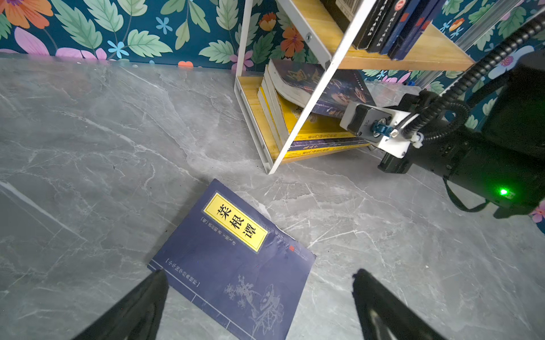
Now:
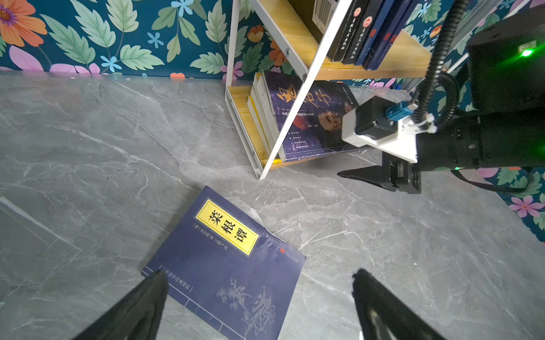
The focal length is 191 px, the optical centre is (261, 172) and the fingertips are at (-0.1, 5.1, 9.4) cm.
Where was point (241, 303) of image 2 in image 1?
[249, 300]
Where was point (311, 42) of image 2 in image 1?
[334, 27]
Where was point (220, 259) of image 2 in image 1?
[228, 255]
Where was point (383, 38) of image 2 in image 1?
[415, 24]
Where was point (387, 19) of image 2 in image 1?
[422, 3]
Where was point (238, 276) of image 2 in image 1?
[246, 273]
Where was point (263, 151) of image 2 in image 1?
[274, 144]
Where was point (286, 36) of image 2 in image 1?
[307, 20]
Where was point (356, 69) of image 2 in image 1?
[380, 58]
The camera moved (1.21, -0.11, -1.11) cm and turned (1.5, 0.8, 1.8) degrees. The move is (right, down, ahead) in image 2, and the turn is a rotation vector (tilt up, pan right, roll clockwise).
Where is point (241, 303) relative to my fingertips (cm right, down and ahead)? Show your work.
In image 1: (249, 300)
Lens distortion: small
With the camera's turn undone = (249, 300) rotated by (-1.5, -0.8, -1.8) degrees = (250, 308)
Shift in x = 250 - 241 = 9 px, too small to triangulate
Estimated depth ≈ 24.3 cm
Right of the camera ≈ -2.6 cm
Down from the camera ≈ 15.7 cm
From the fingertips = (right, down, depth) - fingertips = (-2.6, 15.7, 24.3) - (-0.1, 5.1, 9.4) = (-2.5, 10.6, 14.9) cm
Between the fingers? no
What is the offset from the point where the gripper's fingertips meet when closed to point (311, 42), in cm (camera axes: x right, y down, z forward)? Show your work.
In image 1: (334, 27)
Lens distortion: small
With the camera's turn undone = (334, 27) rotated by (-1.5, -0.8, -1.8) degrees = (325, 33)
Shift in x = 325 - 311 = 14 px
Pixels from centre = 325 - 261 = 64 px
Depth = (focal length · move right - pixels from centre · move ahead) / shift = (191 · 1.21 - 64 · (-1.11)) / 14 = (231.11 - (-71.04)) / 14 = 302.15 / 14 = 21.6 cm
Right of the camera ≈ 5.7 cm
Down from the camera ≈ -13.9 cm
From the fingertips = (right, down, depth) - fingertips = (5.7, -13.9, 21.6) - (-0.1, 5.1, 9.4) = (5.8, -19.0, 12.2) cm
Between the fingers? no
